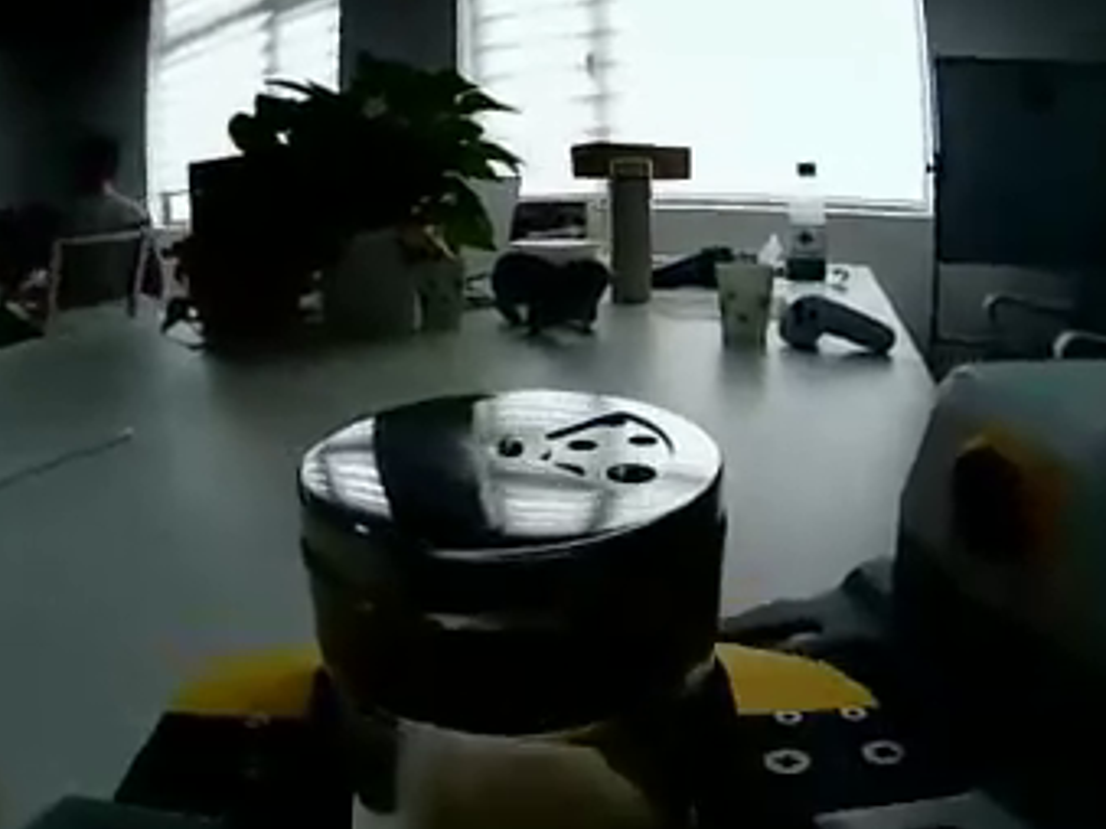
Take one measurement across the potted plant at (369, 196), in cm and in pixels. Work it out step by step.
Real size ≈ 26.4 cm
Edge pixels: (305, 230), (484, 136)
Apparent size = sqrt((484 - 305)^2 + (230 - 136)^2) = 202 px
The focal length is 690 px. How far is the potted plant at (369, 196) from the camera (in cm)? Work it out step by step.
Depth = focal length * real size / apparent size = 690 * 26.4 / 202 = 90.2 cm
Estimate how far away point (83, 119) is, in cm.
385.6
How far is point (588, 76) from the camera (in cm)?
239.3
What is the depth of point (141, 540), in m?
0.299
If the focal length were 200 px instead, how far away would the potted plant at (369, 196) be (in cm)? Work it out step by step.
Depth = focal length * real size / apparent size = 200 * 26.4 / 202 = 26.1 cm
